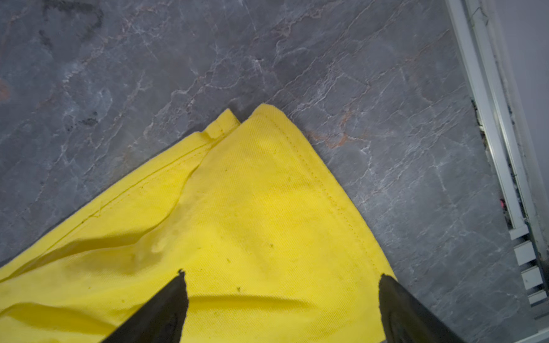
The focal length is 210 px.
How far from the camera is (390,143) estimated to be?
0.161 meters

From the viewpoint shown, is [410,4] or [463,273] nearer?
[410,4]

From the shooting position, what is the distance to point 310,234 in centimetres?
17.4

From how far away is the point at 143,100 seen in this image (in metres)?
0.160

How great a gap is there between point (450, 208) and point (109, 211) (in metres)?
0.284

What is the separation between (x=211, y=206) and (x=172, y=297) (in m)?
0.089

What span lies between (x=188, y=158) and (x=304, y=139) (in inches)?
3.61

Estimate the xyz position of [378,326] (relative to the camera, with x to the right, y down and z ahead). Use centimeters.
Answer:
(9.8, 13.6, 19.2)

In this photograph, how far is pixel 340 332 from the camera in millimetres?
194

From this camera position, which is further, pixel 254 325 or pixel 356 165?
pixel 254 325

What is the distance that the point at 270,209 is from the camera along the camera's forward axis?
171 mm

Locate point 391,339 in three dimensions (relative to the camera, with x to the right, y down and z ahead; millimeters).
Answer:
(48, 64, 83)

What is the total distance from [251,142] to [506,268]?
0.247 m

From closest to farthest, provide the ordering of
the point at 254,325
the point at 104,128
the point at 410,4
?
the point at 410,4, the point at 104,128, the point at 254,325

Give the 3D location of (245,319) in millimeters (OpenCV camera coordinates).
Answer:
(-26, 126, 189)

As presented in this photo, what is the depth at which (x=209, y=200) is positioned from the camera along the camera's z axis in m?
0.169

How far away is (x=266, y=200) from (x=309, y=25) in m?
0.124

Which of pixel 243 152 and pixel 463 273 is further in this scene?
pixel 463 273

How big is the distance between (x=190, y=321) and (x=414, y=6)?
0.971 ft

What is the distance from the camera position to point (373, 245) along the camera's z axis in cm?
17.6

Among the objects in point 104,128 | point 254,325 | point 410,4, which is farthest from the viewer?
point 254,325

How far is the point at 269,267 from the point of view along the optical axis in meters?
0.181

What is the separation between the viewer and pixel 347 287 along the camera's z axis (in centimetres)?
18.4
